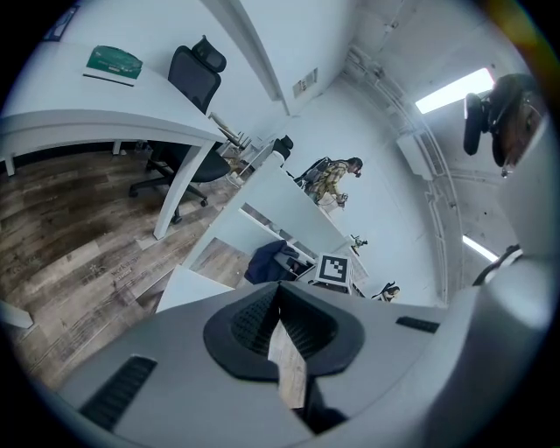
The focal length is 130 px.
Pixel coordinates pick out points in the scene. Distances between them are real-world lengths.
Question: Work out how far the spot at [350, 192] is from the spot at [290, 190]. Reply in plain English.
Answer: The distance is about 2.74 m.

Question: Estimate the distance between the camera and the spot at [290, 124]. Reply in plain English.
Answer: Its depth is about 2.35 m.

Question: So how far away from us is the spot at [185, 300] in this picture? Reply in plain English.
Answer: I'd estimate 0.29 m.

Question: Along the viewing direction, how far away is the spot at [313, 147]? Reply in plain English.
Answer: That's 2.41 m.

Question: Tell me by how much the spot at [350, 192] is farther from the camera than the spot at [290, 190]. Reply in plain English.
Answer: Close to 2.25 m.

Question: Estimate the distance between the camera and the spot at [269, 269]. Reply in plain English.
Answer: Close to 0.34 m.

